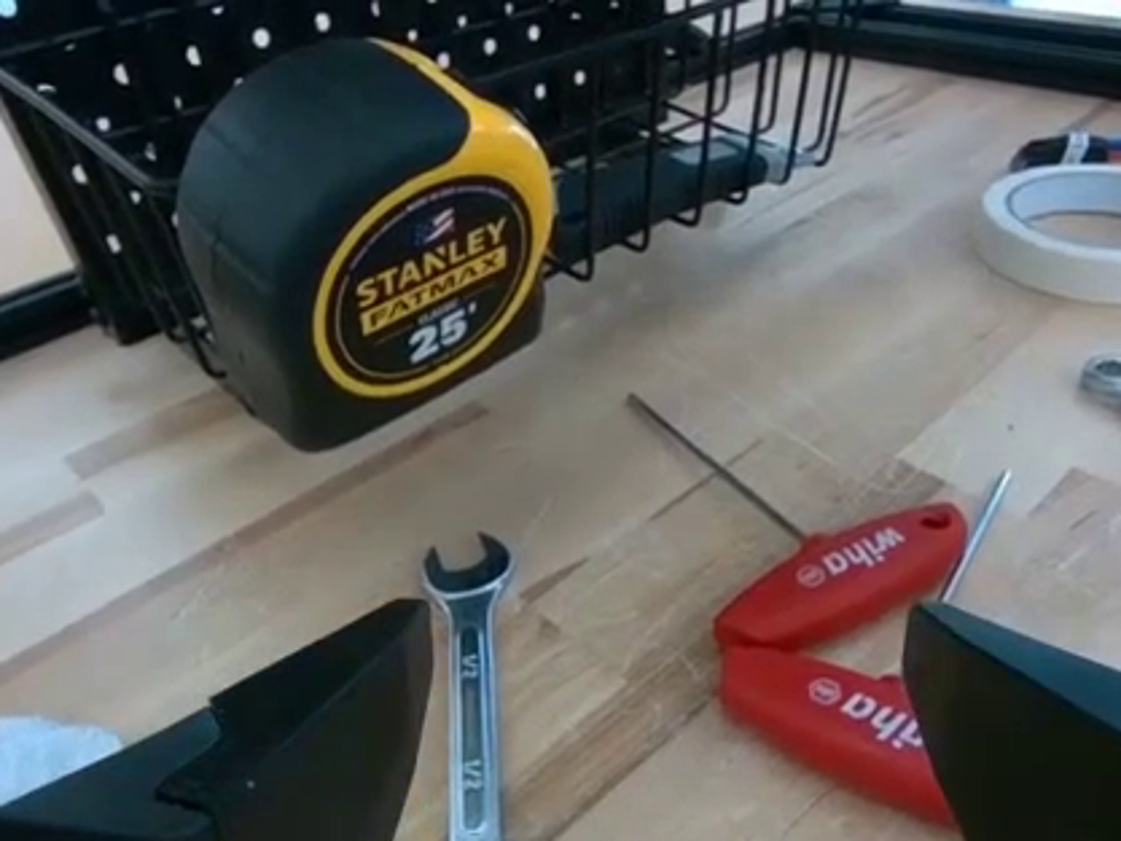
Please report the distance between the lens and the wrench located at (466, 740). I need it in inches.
The camera is 8.4 in from the wrench located at (466, 740).

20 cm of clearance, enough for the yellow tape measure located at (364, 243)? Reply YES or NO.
YES

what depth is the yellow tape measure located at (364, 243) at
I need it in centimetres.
Around 17.9 cm.

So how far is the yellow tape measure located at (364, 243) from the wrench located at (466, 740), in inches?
Roughly 4.6 in in a straight line.

